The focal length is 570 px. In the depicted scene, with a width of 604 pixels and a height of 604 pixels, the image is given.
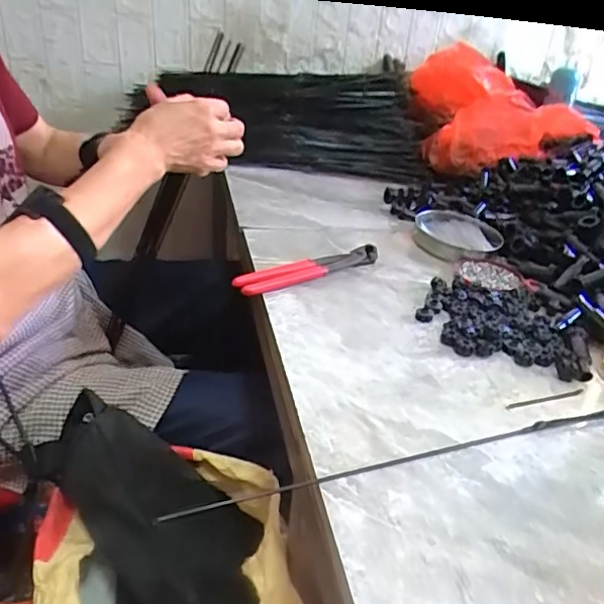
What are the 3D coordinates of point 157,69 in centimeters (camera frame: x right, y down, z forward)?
(-32.2, -51.8, 126.1)

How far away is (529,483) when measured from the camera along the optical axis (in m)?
0.42

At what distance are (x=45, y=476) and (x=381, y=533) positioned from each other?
404 mm

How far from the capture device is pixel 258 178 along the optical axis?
0.99 meters

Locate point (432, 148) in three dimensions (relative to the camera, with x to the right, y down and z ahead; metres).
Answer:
(0.250, -0.293, 1.086)

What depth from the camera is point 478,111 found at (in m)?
0.98

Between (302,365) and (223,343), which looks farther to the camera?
(223,343)

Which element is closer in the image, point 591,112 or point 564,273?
point 564,273

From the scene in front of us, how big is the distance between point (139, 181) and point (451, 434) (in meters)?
0.40

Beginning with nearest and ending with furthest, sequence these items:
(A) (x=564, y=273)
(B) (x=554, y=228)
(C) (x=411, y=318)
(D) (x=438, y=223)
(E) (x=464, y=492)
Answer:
(E) (x=464, y=492) → (C) (x=411, y=318) → (A) (x=564, y=273) → (B) (x=554, y=228) → (D) (x=438, y=223)

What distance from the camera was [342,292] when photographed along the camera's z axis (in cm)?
65.5

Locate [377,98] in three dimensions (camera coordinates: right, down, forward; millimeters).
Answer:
(155, -420, 1171)

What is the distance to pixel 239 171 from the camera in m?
0.99

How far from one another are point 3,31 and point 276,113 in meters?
0.69

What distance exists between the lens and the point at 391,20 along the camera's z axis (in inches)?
53.24

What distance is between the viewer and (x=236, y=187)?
938mm

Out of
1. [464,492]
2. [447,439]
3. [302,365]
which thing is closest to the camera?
[464,492]

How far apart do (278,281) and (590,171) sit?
21.48 inches

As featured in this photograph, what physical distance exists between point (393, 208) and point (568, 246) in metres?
0.28

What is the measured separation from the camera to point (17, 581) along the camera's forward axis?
1.08m

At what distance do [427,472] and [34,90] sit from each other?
53.64 inches

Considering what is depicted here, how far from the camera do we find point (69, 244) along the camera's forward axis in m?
0.55

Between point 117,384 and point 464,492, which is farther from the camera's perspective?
point 117,384
